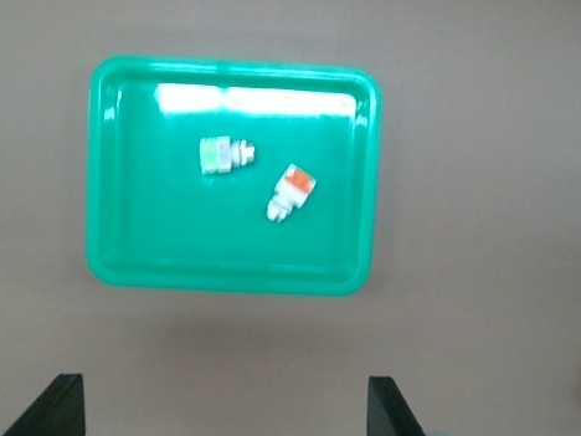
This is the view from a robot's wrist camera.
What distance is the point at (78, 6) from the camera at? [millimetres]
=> Its depth is about 539 mm.
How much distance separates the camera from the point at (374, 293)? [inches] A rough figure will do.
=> Depth: 24 in.
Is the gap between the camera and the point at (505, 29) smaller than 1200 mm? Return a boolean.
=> true
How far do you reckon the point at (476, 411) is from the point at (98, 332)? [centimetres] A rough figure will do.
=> Straight line: 49 cm.
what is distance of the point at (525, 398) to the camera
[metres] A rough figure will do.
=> Around 0.64 m.
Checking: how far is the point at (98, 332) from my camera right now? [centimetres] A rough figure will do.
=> It's 59 cm away.
